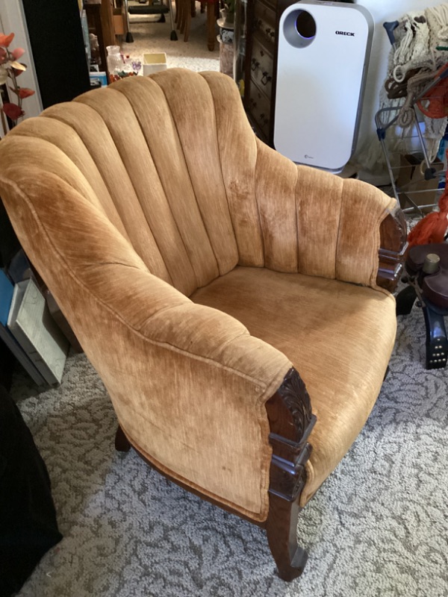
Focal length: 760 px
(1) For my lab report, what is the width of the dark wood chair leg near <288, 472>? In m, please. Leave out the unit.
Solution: 0.07
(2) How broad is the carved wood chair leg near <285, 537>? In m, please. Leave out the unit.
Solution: 0.07
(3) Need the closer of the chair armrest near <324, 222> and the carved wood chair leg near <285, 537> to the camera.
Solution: carved wood chair leg
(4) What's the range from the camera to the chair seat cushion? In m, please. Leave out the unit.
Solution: 1.92
